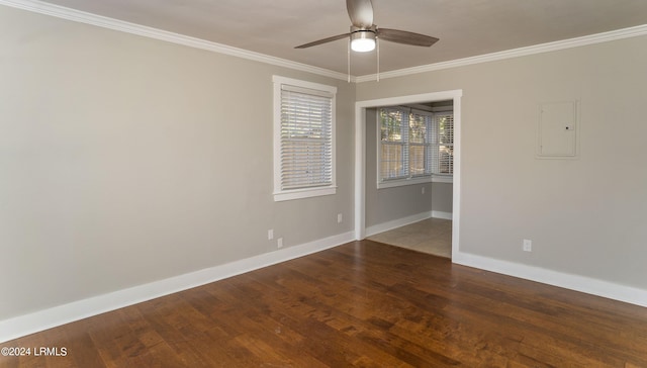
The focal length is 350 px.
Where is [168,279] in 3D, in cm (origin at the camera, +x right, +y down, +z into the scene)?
(-160, 99, 360)

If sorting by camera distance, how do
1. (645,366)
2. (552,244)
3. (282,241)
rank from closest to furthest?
1. (645,366)
2. (552,244)
3. (282,241)

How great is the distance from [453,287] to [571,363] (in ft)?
4.53

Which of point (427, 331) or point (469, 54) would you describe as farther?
point (469, 54)

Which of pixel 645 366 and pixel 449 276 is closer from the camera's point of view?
pixel 645 366

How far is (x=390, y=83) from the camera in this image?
16.7ft

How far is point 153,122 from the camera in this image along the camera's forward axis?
342 cm

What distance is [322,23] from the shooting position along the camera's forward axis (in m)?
3.11

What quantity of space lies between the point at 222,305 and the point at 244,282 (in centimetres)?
59

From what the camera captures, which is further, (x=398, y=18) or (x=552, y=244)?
(x=552, y=244)

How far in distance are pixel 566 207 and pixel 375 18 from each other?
2.84 m

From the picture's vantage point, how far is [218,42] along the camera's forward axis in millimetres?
3768

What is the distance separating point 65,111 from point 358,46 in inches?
98.6

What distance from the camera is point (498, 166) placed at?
4.18 m

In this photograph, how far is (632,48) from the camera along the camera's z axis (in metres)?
3.30

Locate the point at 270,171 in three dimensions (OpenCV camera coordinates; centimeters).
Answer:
(-68, -16, 445)

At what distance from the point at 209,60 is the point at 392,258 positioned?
336 centimetres

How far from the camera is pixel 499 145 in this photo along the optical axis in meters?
4.16

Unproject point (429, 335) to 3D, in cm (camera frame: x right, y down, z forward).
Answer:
(83, 119, 275)

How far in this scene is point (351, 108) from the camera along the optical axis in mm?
5523

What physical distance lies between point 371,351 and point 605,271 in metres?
2.70

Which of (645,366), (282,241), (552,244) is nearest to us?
(645,366)

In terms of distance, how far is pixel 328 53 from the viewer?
411 centimetres
